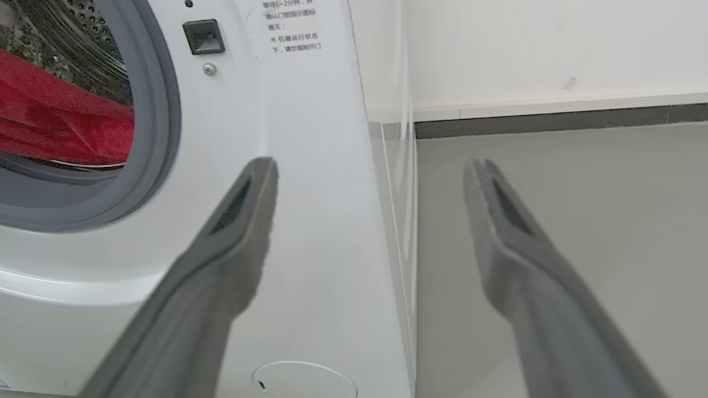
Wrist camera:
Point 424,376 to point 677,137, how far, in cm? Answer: approx. 66.4cm
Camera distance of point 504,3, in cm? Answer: approx. 79.6cm
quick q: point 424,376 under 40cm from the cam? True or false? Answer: false
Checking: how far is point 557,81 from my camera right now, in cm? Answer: approx. 87.7cm
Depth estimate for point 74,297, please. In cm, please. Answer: approx. 48.2cm
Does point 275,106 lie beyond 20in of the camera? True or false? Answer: false
